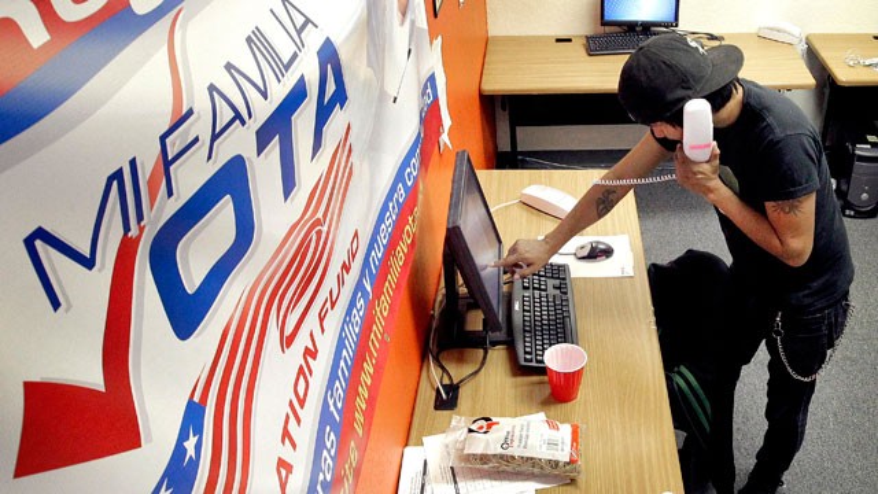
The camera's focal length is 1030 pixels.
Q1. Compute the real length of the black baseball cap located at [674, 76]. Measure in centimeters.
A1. 25.5 cm

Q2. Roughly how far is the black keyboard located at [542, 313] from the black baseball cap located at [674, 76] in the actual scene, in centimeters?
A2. 60.1 cm

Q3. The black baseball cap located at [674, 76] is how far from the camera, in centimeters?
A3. 200.0 cm

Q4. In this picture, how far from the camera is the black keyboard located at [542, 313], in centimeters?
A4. 228.1 cm

